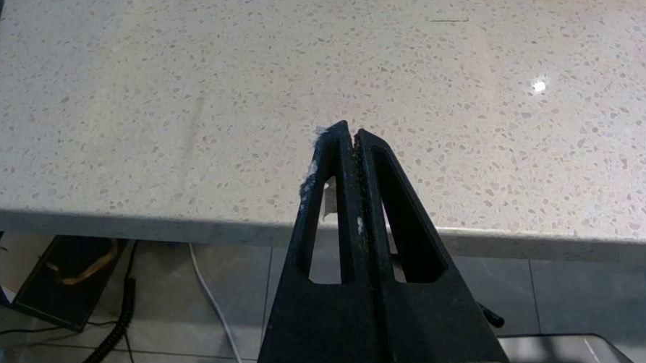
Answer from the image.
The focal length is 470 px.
I'd like to know how much farther point x=500, y=53 is than point x=513, y=233 from where the camera is. Tell me briefly.
Answer: With point x=513, y=233 set to zero depth, point x=500, y=53 sits at 54mm.
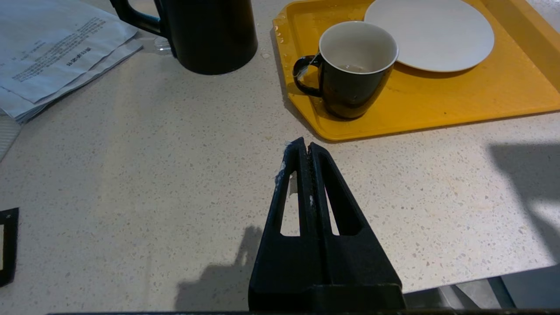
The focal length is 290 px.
I'd like to know how much farther point x=145, y=55 is than point x=377, y=179 from where the camera is. Tell me briefly.
Answer: With point x=377, y=179 set to zero depth, point x=145, y=55 sits at 111mm.
